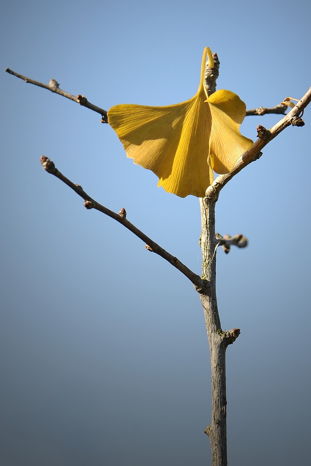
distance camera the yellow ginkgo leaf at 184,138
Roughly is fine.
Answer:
0.32 meters
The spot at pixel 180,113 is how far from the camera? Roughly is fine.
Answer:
0.32 meters
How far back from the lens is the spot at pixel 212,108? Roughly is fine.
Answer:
0.32 meters
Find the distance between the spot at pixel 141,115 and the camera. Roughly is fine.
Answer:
0.32 meters
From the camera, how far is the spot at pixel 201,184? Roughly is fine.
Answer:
0.33 meters
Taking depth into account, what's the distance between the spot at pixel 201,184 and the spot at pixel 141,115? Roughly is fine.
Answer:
0.05 meters
